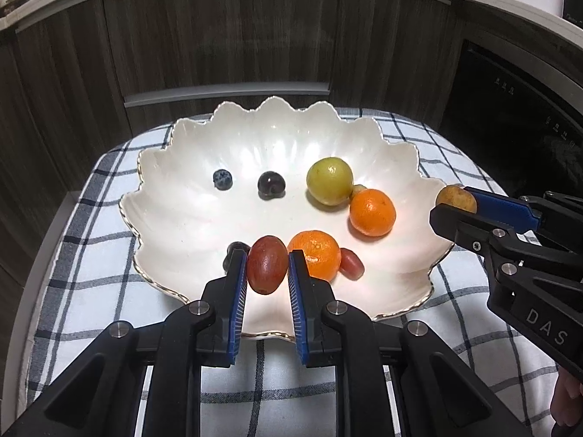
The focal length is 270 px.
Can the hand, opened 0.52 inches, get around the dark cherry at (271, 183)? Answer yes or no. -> No.
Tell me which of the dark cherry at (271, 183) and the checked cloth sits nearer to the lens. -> The checked cloth.
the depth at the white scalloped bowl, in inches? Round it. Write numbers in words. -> Ten inches.
